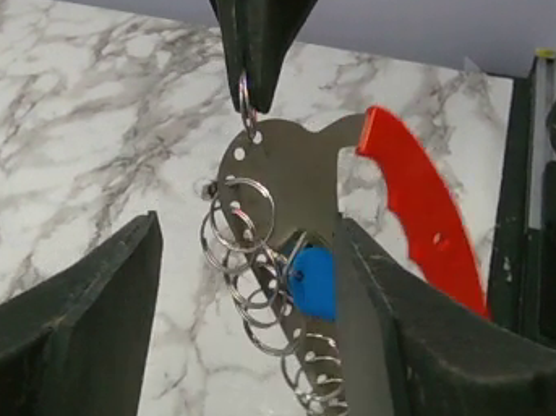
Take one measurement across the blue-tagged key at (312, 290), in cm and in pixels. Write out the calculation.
True size ≈ 2.2 cm
Endpoints: (312, 248), (312, 316)
Apparent size = 316 − 248 = 68 px
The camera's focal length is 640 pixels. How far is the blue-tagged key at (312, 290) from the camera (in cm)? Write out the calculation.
Distance from the camera = focal length × true size / apparent size = 640 × 2.2 / 68 = 20.7 cm
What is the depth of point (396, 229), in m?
0.537
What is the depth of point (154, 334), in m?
0.457
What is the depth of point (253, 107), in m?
0.213
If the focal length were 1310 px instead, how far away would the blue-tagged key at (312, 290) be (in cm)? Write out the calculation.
Distance from the camera = focal length × true size / apparent size = 1310 × 2.2 / 68 = 42.4 cm
